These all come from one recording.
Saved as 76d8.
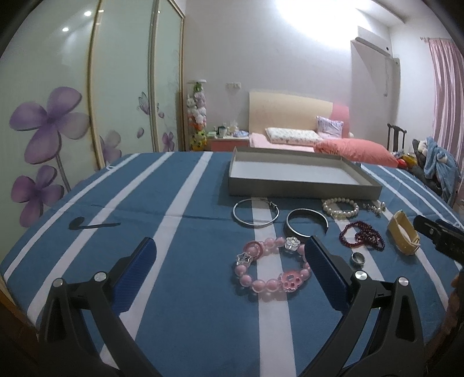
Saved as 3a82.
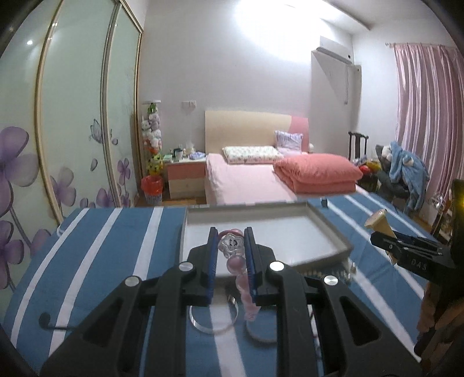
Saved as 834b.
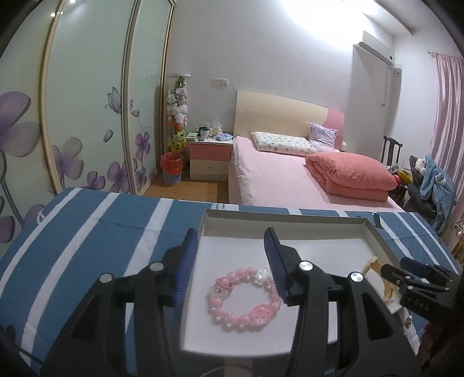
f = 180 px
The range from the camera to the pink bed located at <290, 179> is 1.22 meters.
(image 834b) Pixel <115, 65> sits 0.81 meters from the camera.
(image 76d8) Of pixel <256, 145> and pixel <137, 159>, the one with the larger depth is pixel <256, 145>.
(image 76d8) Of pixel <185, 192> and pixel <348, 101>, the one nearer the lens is pixel <185, 192>.
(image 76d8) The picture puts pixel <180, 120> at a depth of 2.16 meters.
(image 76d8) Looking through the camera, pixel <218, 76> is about 1.96 meters away.
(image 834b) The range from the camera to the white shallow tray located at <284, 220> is 0.28 meters.
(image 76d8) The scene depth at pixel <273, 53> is 1.78 meters.
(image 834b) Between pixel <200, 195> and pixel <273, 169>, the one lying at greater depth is pixel <200, 195>.
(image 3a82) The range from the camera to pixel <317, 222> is 0.41 meters.
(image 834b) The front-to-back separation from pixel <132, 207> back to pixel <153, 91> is 1.23 meters.
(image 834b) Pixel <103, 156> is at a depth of 0.94 meters.
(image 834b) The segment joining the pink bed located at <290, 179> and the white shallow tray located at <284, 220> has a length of 1.00 meters.
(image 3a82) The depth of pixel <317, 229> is 0.40 meters.
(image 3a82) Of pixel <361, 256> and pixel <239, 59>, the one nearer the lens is pixel <361, 256>.
